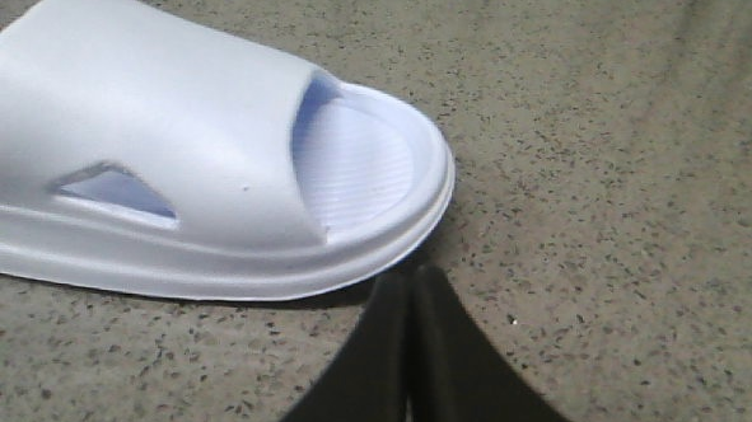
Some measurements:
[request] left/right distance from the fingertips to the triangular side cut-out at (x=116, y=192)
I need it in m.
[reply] About 0.08 meters left, I think.
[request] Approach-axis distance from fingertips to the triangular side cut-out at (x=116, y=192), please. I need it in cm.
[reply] Still 6 centimeters.
